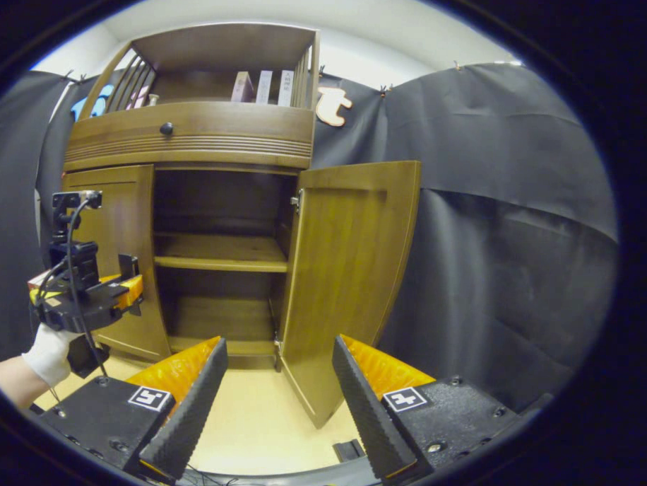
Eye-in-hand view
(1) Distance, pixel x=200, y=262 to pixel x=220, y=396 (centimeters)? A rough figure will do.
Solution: Roughly 34 centimeters in a straight line.
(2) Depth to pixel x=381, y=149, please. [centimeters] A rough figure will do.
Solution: Close to 87 centimeters.
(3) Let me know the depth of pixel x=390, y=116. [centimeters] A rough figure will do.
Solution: That's 81 centimeters.
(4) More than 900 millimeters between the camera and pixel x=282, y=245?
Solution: no
